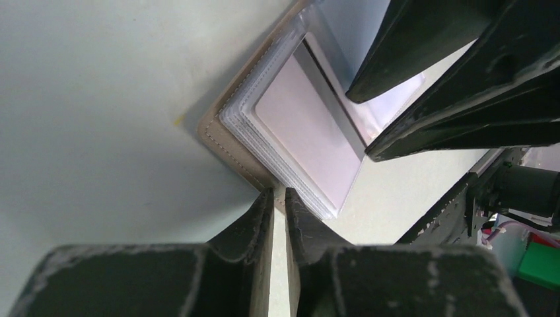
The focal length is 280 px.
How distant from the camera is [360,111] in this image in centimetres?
17.6

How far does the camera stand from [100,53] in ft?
0.32

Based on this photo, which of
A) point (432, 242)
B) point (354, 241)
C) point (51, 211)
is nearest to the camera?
point (51, 211)

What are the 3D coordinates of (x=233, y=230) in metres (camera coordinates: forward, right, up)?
(0.089, -0.015, -0.022)

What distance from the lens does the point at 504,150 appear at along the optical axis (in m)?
0.42

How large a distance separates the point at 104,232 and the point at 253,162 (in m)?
0.07

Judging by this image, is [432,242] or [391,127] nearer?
[391,127]

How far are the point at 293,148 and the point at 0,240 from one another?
0.11 m

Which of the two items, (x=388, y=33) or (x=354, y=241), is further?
(x=354, y=241)

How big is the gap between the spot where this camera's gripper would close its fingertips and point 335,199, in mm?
36

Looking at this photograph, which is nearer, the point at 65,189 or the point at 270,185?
the point at 65,189

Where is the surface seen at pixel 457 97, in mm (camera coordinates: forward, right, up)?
(98, 61, 22)

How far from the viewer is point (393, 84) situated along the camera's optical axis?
0.520 ft

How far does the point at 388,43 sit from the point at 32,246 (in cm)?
16.3

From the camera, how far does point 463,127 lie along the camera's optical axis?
4.68 inches

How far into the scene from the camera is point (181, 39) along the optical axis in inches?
4.47

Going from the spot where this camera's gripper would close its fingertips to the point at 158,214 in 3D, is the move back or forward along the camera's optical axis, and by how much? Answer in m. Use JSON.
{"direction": "back", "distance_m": 0.029}

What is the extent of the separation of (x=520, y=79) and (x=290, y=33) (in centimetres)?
9.3

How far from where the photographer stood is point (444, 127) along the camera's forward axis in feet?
0.40

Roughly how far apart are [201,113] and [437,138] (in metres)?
0.11

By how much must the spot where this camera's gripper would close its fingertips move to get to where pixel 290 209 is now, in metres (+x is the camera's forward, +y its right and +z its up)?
(-0.040, 0.005, -0.001)

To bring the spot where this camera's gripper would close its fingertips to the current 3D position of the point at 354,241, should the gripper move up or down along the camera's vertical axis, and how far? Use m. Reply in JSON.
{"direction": "down", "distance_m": 0.045}

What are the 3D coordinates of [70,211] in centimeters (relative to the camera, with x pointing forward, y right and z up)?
(10.0, -7.5, -1.9)

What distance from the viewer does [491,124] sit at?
4.38 inches

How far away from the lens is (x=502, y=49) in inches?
3.13

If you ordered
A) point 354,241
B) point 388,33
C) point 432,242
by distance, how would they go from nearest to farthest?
point 388,33 → point 354,241 → point 432,242
